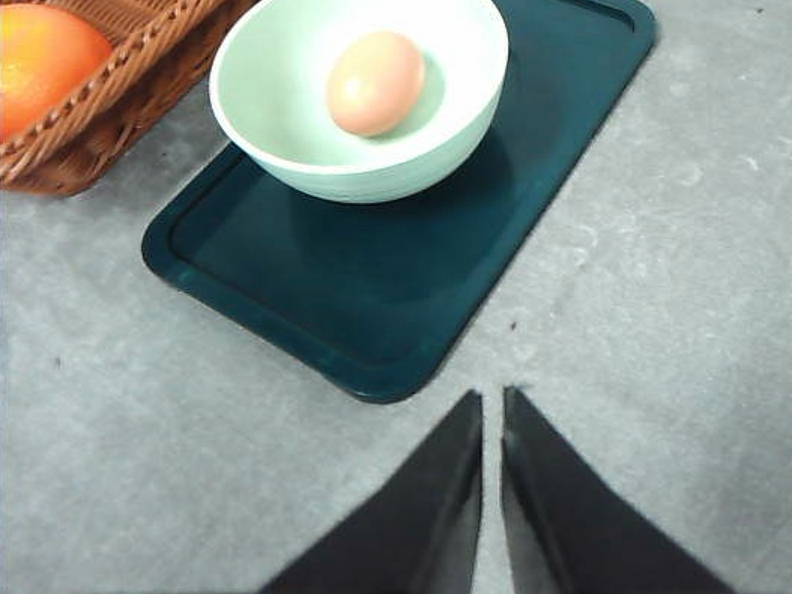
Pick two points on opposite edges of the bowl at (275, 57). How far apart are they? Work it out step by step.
True size ≈ 12.9 cm
Opposite edges: (219, 47), (495, 108)
Size in the image = √((495 - 219)² + (108 - 47)²) = 283 px
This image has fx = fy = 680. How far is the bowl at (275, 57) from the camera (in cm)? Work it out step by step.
Distance = focal length × true size / size in the image = 680 × 12.9 / 283 = 31.0 cm
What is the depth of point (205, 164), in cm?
36.1
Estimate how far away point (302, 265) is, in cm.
32.0
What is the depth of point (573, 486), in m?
0.088
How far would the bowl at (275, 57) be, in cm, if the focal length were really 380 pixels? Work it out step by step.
Distance = focal length × true size / size in the image = 380 × 12.9 / 283 = 17.3 cm
